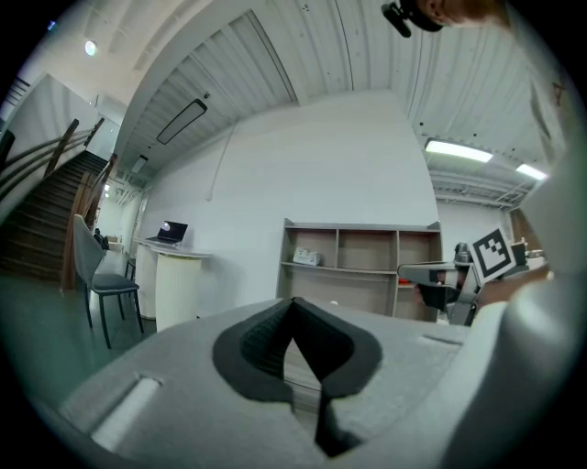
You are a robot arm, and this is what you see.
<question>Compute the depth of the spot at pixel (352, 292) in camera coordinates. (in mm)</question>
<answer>725 mm</answer>
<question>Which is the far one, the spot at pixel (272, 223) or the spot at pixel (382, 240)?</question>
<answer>the spot at pixel (272, 223)</answer>
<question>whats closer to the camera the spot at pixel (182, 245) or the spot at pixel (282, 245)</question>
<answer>the spot at pixel (282, 245)</answer>
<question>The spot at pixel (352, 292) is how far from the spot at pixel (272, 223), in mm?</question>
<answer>704 mm</answer>
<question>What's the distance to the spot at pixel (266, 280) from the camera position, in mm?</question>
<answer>932 mm</answer>
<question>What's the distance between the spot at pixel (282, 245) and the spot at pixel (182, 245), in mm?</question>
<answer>1370 mm</answer>
